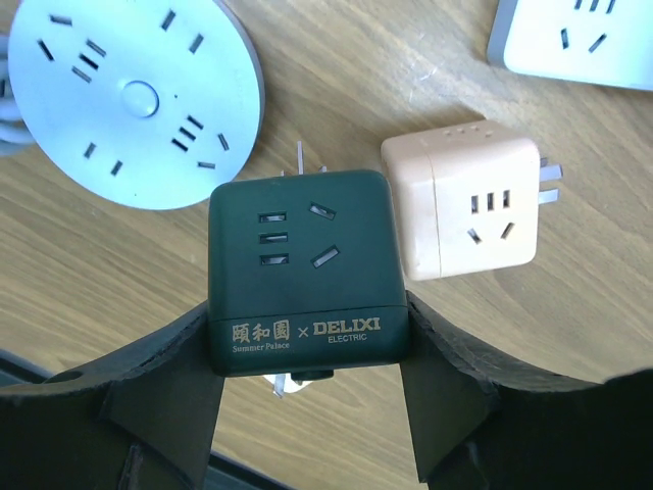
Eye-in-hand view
Which lies at a shorter distance from the camera: pixel <322, 20> or pixel <247, 444>? Answer: pixel <322, 20>
How far back from the lens is pixel <433, 54>? (Unit: centimetres) A rough figure will do. Answer: about 19 centimeters
How far is pixel <295, 142> from me, looking through this camera? (Unit: centimetres) A rough figure will do. Answer: about 21 centimeters
quick q: pixel <455, 350> under 5 centimeters from the cam? Answer: no
